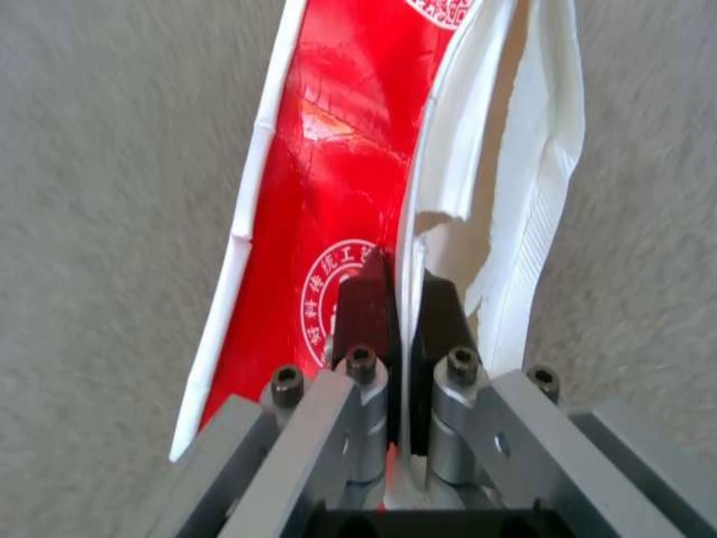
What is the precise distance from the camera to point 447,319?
105 mm

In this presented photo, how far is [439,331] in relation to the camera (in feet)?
0.335

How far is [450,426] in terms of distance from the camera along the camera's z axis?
0.290 feet

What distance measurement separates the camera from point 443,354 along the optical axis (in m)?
0.096
